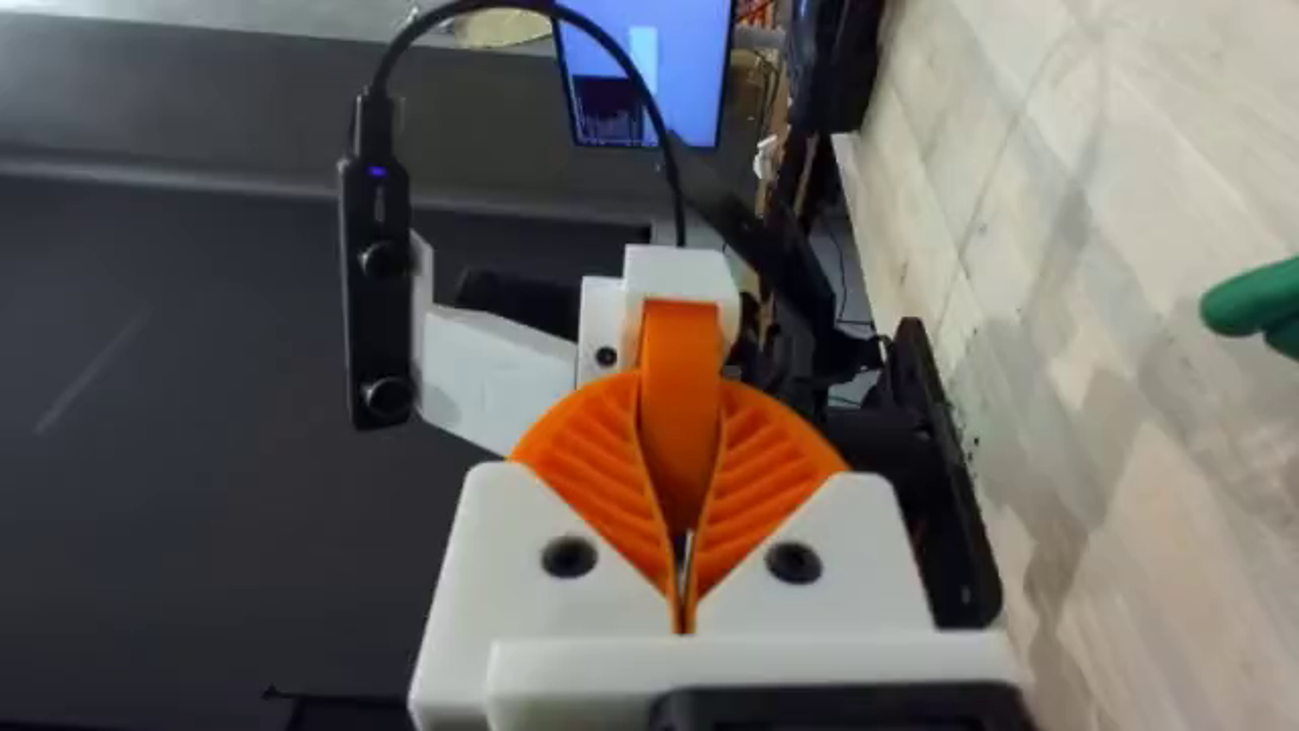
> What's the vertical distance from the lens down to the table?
169 mm.
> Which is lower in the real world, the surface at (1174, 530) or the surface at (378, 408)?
The surface at (1174, 530).
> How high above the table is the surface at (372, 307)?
294 mm.
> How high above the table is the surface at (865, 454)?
48 mm.
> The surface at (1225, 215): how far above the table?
0 mm.
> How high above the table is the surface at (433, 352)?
266 mm.
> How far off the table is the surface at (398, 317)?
284 mm.
